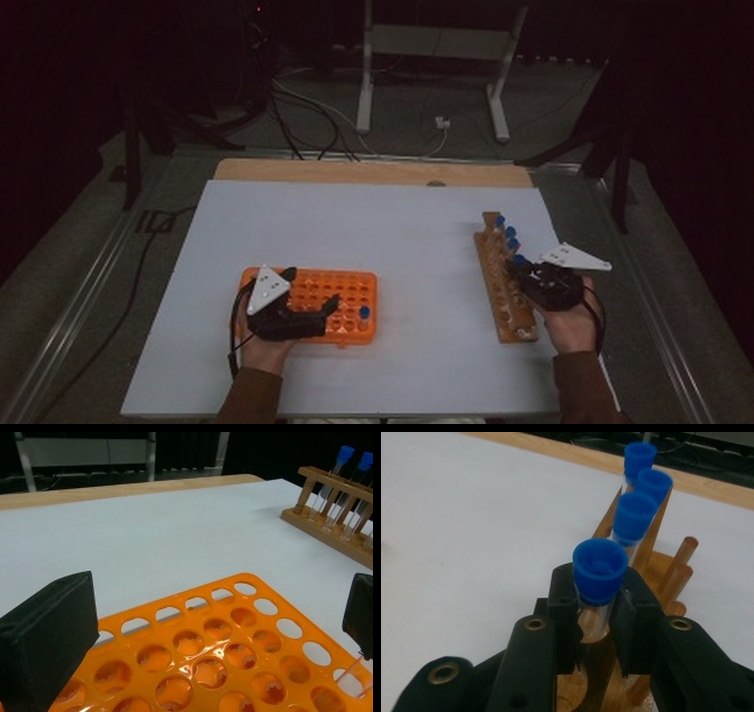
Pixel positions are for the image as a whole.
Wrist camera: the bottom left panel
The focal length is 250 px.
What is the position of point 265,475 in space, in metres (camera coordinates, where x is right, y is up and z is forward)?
(0.411, 0.502, 1.304)

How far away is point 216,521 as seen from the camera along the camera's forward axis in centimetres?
38.6

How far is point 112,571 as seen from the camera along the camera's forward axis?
266mm

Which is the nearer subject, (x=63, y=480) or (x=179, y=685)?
(x=179, y=685)

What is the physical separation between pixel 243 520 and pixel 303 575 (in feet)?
0.465

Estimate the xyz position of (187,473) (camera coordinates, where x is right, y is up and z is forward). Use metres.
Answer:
(0.007, 0.942, 2.421)

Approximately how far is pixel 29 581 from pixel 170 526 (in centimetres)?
18.4

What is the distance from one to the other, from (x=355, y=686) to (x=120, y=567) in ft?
0.733

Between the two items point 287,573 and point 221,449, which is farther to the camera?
point 221,449

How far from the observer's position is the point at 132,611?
0.532 ft

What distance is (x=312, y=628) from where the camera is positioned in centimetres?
16.9

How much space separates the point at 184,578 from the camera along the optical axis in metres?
0.272

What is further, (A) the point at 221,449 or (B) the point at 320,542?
(A) the point at 221,449

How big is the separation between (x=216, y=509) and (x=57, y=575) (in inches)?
10.41

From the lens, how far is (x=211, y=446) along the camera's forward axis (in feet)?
8.148

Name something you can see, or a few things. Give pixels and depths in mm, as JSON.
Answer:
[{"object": "orange tube rack", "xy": [228, 648], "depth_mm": 154}, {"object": "wooden rack", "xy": [357, 542], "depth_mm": 360}]

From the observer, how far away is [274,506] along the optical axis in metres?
0.462

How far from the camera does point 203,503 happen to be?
1.417 feet
